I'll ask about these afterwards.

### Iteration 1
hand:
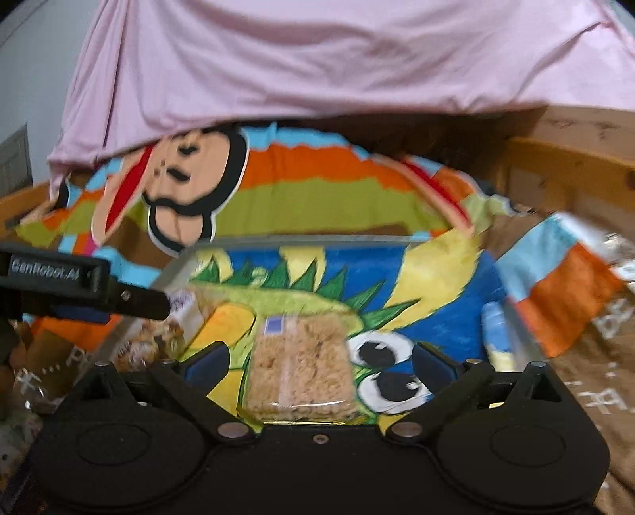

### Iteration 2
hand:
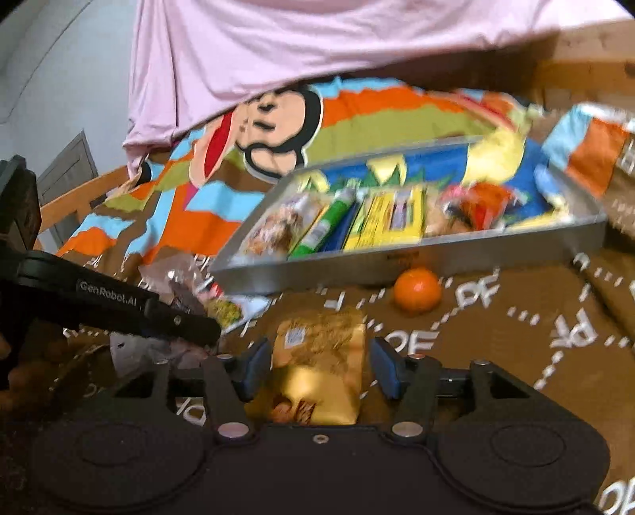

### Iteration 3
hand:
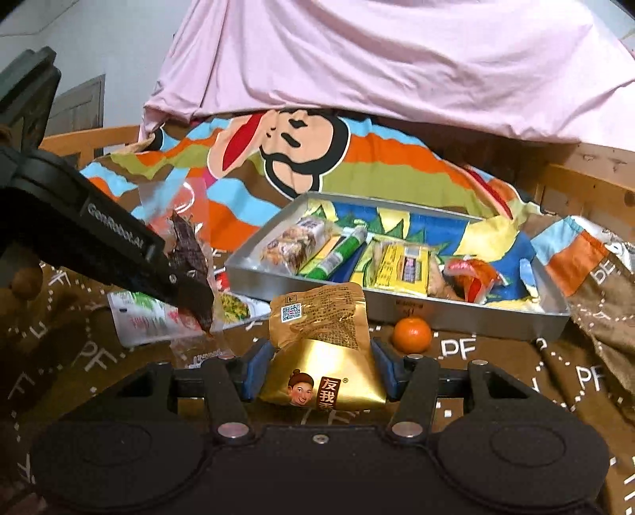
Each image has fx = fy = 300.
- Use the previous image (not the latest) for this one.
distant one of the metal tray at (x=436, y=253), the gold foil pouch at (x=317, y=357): The metal tray
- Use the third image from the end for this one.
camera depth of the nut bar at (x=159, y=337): 0.223 m
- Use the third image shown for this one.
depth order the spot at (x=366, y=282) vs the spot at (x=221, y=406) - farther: The spot at (x=366, y=282)
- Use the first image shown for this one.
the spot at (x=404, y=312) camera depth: 0.274 m
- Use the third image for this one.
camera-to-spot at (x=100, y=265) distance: 0.110 m
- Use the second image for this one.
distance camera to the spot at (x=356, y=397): 0.110 m
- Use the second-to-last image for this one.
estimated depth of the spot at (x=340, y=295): 0.224 m
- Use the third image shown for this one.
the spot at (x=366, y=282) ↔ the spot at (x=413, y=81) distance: 0.512 m
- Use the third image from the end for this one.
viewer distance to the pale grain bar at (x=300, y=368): 0.203 m
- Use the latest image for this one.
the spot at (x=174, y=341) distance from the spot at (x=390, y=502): 0.216 m
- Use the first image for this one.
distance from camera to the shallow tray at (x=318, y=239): 0.352 m
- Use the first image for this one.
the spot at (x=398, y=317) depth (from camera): 0.269 m
